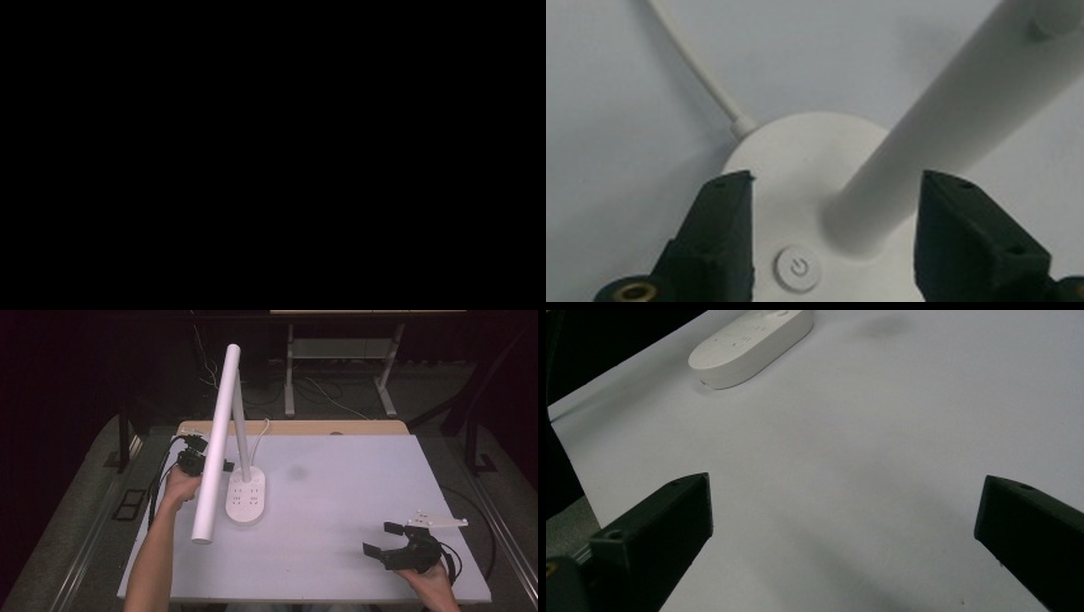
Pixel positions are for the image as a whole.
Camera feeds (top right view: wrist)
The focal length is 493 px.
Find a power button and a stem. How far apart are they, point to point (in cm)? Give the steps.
Power button: at (799, 273), depth ≈ 16.2 cm
Stem: at (955, 98), depth ≈ 10.8 cm
Difference across the image ≈ 5.9 cm
Depth difference = 16.2 − 10.8 = 5.4 cm
Total distance = √(difference across the image² + depth difference²) = √(5.9² + 5.4²) = 8.0 cm
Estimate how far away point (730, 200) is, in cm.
9.3
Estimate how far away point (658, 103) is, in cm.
21.3
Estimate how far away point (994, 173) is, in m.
0.252
